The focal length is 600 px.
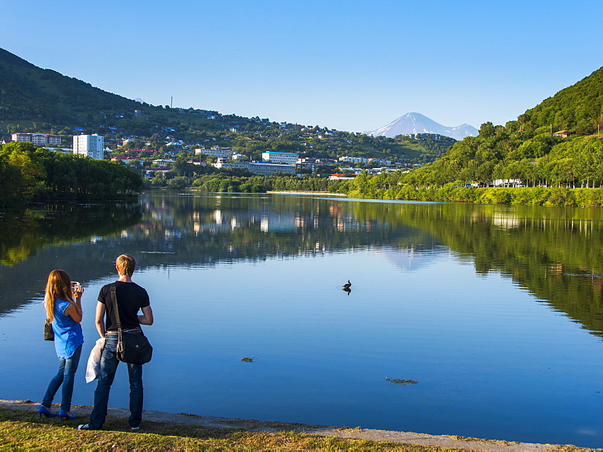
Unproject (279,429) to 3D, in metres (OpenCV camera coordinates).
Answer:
(-0.26, 2.41, 7.06)

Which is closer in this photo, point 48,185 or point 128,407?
point 128,407

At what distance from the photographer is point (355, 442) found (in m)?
6.38

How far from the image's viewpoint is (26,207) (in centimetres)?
6061

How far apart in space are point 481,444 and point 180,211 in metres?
59.1

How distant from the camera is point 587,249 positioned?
32.0 meters

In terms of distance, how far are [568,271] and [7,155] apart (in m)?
55.2

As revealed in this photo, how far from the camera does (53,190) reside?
2994 inches

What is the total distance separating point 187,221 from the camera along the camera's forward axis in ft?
161

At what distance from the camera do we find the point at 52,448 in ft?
19.0

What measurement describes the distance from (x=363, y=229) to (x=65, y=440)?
39617mm

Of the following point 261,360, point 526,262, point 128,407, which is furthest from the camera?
point 526,262

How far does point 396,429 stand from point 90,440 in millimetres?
3908

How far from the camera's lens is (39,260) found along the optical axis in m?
23.1

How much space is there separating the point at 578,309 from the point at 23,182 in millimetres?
53654

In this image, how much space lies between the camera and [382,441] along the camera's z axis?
6.48 meters

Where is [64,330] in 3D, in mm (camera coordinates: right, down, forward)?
(-2879, 1267, 7249)

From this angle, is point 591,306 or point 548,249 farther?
point 548,249

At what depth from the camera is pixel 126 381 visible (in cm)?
978

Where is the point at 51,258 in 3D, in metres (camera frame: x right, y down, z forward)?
(-9.93, 1.29, 23.72)

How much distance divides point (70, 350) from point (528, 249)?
28578 mm

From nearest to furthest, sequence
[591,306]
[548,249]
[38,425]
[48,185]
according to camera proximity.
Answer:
[38,425]
[591,306]
[548,249]
[48,185]

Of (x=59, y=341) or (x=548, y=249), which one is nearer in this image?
(x=59, y=341)
